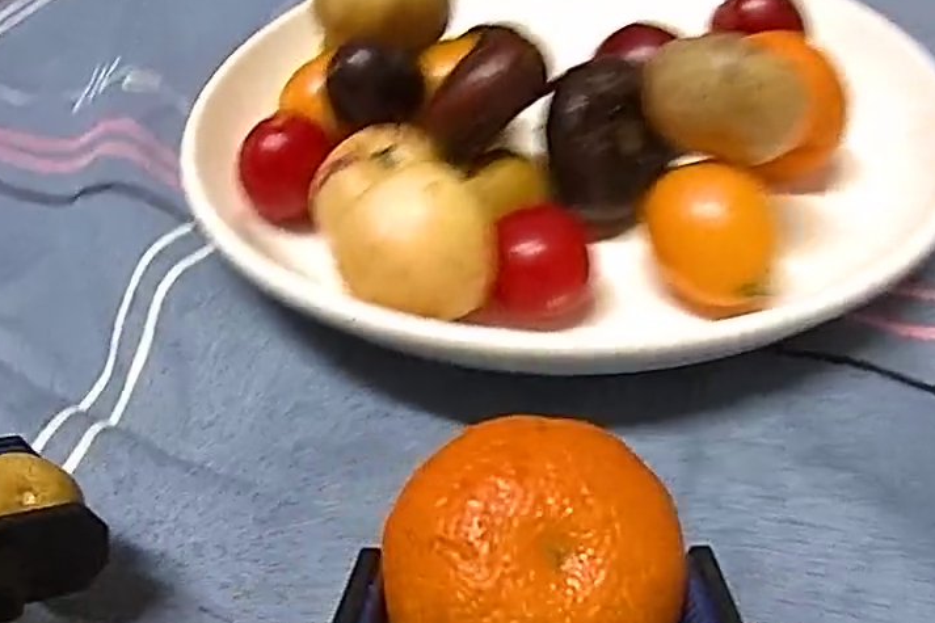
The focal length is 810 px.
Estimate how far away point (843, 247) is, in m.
0.214
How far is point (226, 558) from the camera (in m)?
0.170
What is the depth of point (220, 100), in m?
0.251
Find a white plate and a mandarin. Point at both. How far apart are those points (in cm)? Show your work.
White plate: pixel (905, 169), depth ≈ 22.7 cm
Mandarin: pixel (534, 542), depth ≈ 10.2 cm
Difference across the image ≈ 14.1 cm
Depth difference = 22.7 − 10.2 = 12.5 cm
Distance = √(difference across the image² + depth difference²) = √(14.1² + 12.5²) = 18.8 cm
